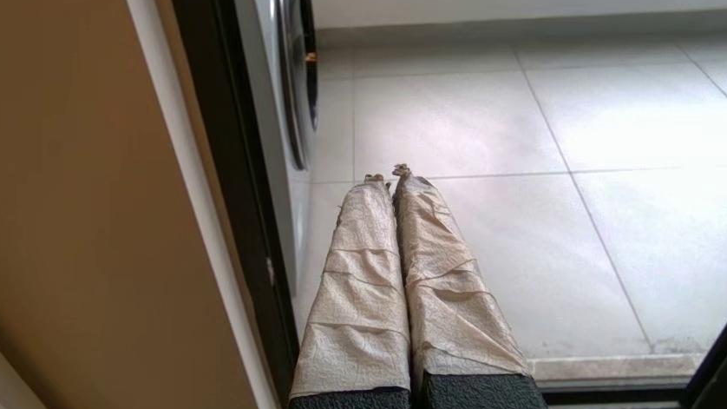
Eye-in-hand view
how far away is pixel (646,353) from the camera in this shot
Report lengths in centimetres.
115.8cm, roughly.
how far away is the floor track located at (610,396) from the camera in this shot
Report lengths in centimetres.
105.6cm, roughly.
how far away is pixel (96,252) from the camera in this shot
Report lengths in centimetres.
59.1cm, roughly.
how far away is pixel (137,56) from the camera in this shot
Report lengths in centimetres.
44.8cm, roughly.
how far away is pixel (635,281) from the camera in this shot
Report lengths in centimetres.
130.9cm, roughly.
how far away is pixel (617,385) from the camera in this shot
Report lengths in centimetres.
107.9cm, roughly.
